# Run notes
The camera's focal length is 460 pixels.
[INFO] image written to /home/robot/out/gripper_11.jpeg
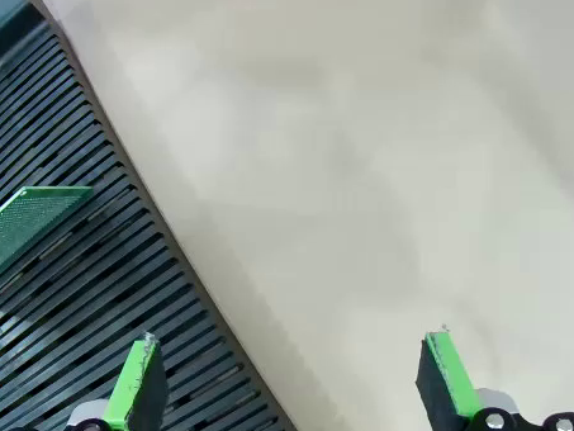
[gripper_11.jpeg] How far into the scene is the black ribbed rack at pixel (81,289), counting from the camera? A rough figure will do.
24 cm
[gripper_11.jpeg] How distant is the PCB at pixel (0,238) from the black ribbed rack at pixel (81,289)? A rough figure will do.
5 cm
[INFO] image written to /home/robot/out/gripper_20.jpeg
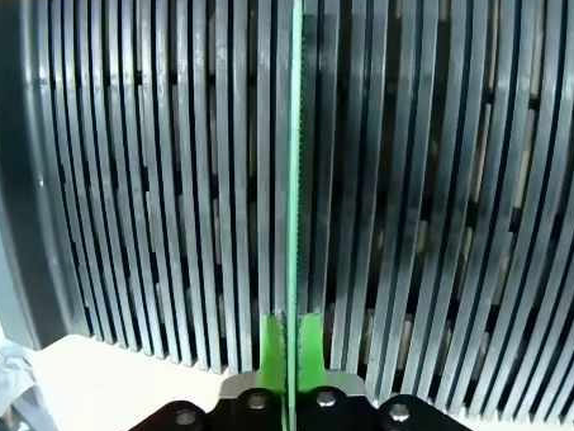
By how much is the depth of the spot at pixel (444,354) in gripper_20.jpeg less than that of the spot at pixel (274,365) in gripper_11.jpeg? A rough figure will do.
6 cm
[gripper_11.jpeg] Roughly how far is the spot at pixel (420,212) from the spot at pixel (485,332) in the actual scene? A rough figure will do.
8 cm
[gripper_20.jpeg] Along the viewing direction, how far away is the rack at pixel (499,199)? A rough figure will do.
15 cm
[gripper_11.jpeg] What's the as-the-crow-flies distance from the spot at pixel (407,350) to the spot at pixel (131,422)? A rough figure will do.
17 cm
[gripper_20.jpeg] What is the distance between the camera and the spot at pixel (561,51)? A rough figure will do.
13 cm
